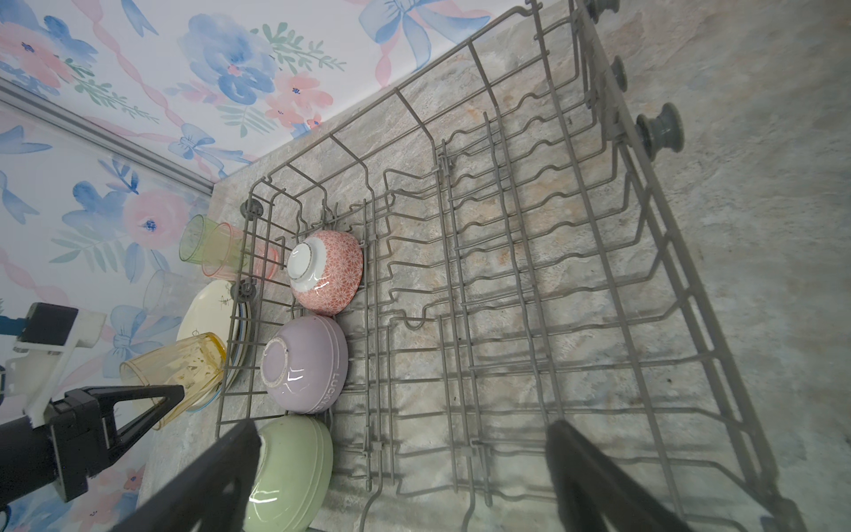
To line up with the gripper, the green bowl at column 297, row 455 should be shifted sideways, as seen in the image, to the right.
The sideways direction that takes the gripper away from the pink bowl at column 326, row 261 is right.
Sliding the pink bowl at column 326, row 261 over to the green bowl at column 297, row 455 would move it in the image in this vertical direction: down.
